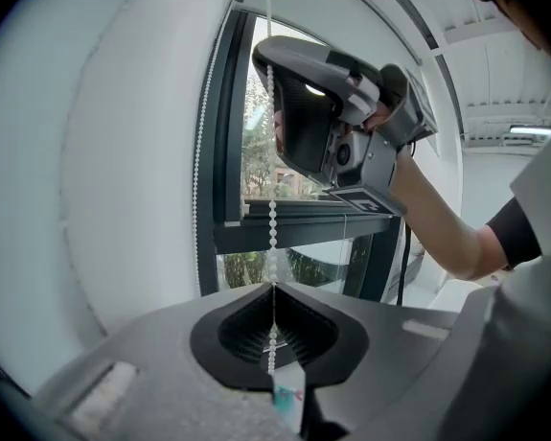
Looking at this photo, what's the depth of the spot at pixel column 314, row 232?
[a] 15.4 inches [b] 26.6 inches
[a] 15.4 inches

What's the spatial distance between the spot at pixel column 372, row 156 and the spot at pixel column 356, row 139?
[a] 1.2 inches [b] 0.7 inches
[b] 0.7 inches

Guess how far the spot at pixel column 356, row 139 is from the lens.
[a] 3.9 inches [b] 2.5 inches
[a] 3.9 inches

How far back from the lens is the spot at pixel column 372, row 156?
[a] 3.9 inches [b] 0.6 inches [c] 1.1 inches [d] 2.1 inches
[a] 3.9 inches

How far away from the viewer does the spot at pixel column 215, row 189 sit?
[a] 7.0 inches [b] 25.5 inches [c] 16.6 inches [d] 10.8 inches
[d] 10.8 inches

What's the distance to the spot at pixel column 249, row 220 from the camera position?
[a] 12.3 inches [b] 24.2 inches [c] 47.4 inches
[a] 12.3 inches

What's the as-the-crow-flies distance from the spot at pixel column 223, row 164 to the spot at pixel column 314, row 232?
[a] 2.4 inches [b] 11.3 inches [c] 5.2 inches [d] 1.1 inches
[b] 11.3 inches

